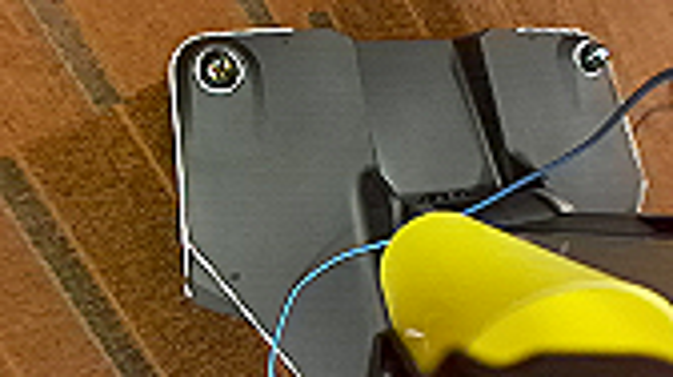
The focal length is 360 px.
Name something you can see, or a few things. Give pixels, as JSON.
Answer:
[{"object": "thin blue cable", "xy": [330, 262]}]

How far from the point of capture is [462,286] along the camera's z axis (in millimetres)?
132

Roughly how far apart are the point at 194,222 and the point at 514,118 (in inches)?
17.18

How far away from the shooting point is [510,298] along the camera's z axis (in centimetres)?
11.2

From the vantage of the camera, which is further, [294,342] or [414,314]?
[294,342]

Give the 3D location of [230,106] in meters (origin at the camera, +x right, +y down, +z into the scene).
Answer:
(-0.118, -0.092, 0.405)

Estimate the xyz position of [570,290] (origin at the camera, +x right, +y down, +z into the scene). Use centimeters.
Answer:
(7.1, 3.1, 11.0)

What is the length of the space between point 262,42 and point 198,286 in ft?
0.935

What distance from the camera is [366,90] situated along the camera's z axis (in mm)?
485

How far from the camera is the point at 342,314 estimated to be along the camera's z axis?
0.384m

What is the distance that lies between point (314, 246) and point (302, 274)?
3.2 cm

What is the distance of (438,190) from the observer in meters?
0.478

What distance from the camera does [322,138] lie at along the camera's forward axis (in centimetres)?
42.3

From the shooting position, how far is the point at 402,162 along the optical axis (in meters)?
0.471

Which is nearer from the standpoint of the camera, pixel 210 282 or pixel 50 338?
pixel 210 282

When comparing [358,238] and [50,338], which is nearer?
[358,238]

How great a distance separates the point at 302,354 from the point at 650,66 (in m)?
1.176

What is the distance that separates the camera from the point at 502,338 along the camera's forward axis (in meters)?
0.110
